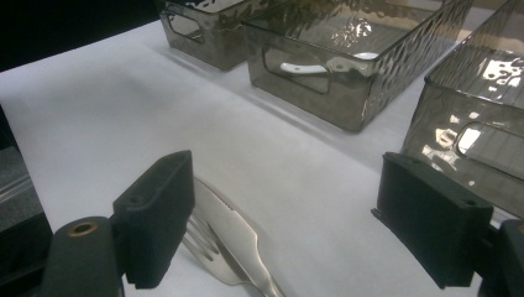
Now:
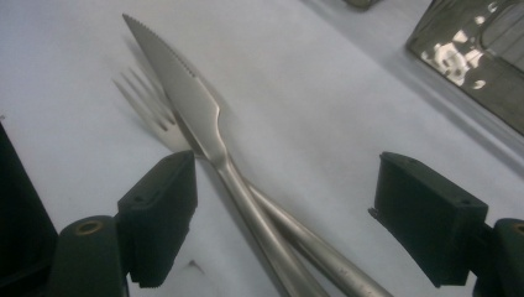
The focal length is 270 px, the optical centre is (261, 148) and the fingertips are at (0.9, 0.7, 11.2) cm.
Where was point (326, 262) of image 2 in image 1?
out of view
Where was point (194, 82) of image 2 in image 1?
[233, 214]
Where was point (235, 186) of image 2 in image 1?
out of view
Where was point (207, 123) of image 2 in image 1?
[248, 250]
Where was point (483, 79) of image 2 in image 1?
[473, 180]
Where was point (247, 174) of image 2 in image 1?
[290, 295]
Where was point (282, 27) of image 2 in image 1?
[295, 155]
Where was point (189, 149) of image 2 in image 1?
[234, 276]
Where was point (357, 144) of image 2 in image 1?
[383, 251]
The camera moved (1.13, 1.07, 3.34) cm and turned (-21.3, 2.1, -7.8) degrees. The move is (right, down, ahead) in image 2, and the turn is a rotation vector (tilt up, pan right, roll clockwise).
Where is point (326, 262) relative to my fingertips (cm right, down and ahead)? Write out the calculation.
Match in image 1: out of view, so can't triangulate
Estimated depth ≈ 13.3 cm
Right of the camera = (x - centre x) × depth / focal length = (326 - 261) × 13.3 / 270 = 3.2 cm
Down from the camera = (y - centre y) × depth / focal length = (262 - 148) × 13.3 / 270 = 5.6 cm
From the fingertips = (right, down, depth) - fingertips = (3.2, 5.6, 13.3) - (0.9, 0.7, 11.2) = (2.3, 4.9, 2.1) cm
Would closing now pinch that exact spot? no
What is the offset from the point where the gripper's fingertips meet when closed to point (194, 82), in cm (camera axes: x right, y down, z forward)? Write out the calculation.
Match in image 1: (233, 214)
Lens distortion: small
Without the rotation = (233, 214) rotated by (21.3, -2.1, 7.8) degrees = (222, 107)
Parallax in x = 222 - 194 = 28 px
Pixels from centre = 222 - 261 = -39 px
Depth = (focal length × move right - pixels from centre × move ahead) / parallax = (270 × 1.13 - (-39) × 3.34) / 28 = (305.1 - (-130.26)) / 28 = 435.36 / 28 = 15.5 cm
Right of the camera = (x - centre x) × depth / focal length = (194 - 261) × 15.5 / 270 = -3.8 cm
Down from the camera = (y - centre y) × depth / focal length = (82 - 148) × 15.5 / 270 = -3.8 cm
From the fingertips = (right, down, depth) - fingertips = (-3.8, -3.8, 15.5) - (0.9, 0.7, 11.2) = (-4.7, -4.5, 4.3) cm
Would closing now pinch that exact spot? no
